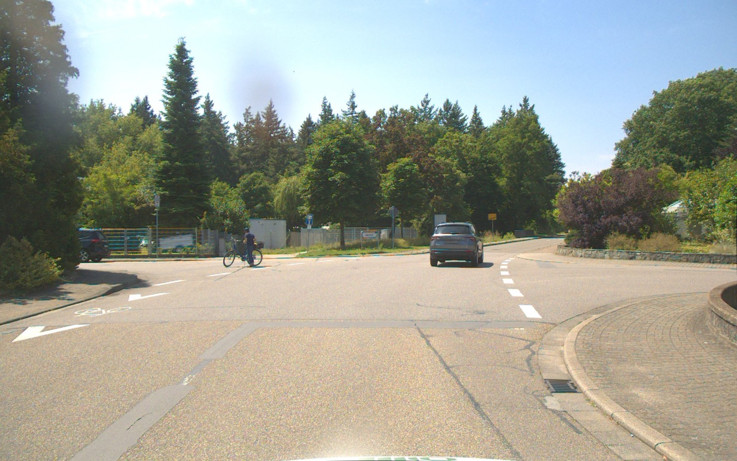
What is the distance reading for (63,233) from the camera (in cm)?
1775

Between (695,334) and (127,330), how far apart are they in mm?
8144

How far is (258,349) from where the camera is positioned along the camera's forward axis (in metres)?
7.84

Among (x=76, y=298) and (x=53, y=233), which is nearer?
(x=76, y=298)

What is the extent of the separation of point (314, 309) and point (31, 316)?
531cm

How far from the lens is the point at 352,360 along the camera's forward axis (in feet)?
23.7

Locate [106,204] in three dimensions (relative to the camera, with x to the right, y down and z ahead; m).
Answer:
(-17.37, -1.39, 40.10)

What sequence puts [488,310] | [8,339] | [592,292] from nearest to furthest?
[8,339], [488,310], [592,292]

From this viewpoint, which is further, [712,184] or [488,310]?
[712,184]

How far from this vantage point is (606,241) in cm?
3183

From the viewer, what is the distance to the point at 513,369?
690cm

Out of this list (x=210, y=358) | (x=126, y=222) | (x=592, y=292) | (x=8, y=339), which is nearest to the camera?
(x=210, y=358)

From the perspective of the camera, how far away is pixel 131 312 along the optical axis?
11631 mm

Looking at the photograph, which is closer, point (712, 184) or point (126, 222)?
point (712, 184)

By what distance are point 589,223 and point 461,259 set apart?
39.2ft

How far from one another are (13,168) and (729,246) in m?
25.9

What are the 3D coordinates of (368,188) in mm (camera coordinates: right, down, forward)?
(-455, -2808, 47214)

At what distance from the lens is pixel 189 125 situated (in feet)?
137

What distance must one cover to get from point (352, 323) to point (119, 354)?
3.58 m

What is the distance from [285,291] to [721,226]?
22.8 m

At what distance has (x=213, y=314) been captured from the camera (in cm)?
1089

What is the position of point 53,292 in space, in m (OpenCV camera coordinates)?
(-7.87, 1.53, 15.19)

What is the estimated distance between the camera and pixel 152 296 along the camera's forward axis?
14.5 meters
